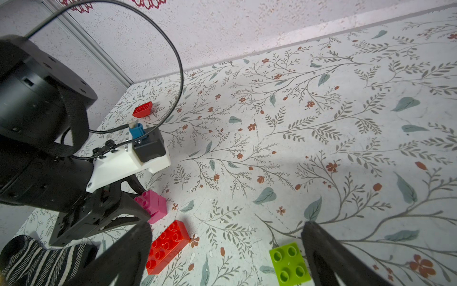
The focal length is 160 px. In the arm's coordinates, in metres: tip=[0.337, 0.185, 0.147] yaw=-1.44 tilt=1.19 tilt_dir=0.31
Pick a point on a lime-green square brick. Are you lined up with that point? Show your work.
Lime-green square brick: at (291, 270)
Where the gripper would land if lowered vertically: (270, 254)
Error right in the image ≈ 0.019 m
Error up in the image ≈ -0.015 m
Image right, in the arm's axes = (cos(yaw), sin(yaw)) = (cos(-1.44), sin(-1.44)) = (0.130, -0.991)
Image up, in the arm's axes = (-sin(yaw), cos(yaw)) = (0.991, 0.130)
Move = error right · image right + error up · image up = 0.019 · (0.130, -0.991) + (-0.015) · (0.991, 0.130) = (-0.012, -0.021) m
Target = tip + move = (0.337, 0.185) + (-0.012, -0.021) = (0.325, 0.164) m
Length of the move = √((-0.012)² + (-0.021)²) = 0.024 m
Lined up (within 0.02 m)? 0.024 ≥ 0.02, so no
